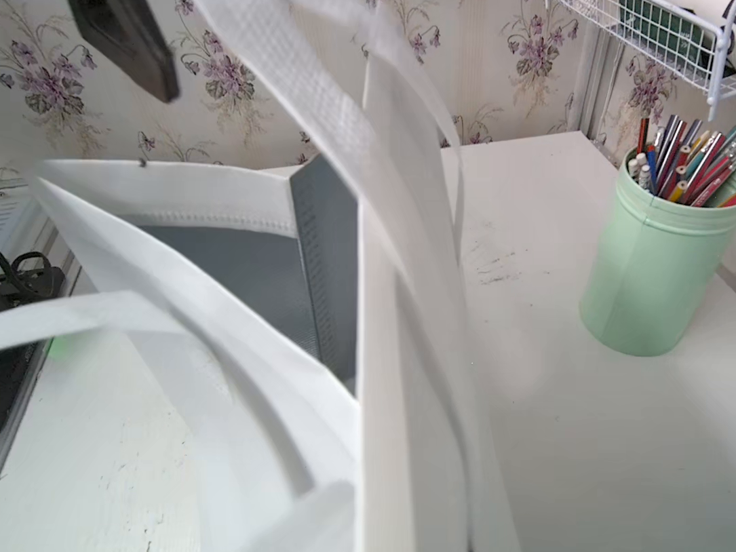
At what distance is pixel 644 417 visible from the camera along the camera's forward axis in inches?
13.88

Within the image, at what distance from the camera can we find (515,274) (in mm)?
498

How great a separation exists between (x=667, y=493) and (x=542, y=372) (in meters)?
0.136

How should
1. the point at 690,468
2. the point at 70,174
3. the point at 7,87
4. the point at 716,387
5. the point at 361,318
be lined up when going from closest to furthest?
the point at 361,318 → the point at 70,174 → the point at 690,468 → the point at 716,387 → the point at 7,87

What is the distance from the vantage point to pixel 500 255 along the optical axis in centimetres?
52.3

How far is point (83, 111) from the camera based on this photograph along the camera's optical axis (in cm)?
70.4

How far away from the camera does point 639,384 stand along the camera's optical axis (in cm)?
37.5

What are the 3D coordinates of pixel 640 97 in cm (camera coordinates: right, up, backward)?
(40.5, 24.7, -64.2)

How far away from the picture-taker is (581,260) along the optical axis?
50.4cm

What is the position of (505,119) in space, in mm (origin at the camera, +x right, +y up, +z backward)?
(229, 239, -747)

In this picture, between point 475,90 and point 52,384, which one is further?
point 475,90

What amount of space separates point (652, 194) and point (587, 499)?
22.2cm

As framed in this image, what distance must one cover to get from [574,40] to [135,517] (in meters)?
0.774

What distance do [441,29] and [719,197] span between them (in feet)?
1.466

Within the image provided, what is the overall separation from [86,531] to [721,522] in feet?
1.530

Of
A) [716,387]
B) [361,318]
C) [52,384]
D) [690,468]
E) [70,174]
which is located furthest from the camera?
[52,384]

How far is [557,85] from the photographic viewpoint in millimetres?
723

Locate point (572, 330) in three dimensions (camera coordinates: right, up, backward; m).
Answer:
(0.207, -0.051, -0.430)

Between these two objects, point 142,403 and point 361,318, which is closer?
point 361,318

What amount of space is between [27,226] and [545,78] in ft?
2.414

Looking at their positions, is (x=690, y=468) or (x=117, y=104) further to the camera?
(x=117, y=104)

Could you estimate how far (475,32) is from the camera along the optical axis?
2.201 feet

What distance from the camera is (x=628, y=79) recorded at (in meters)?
0.665
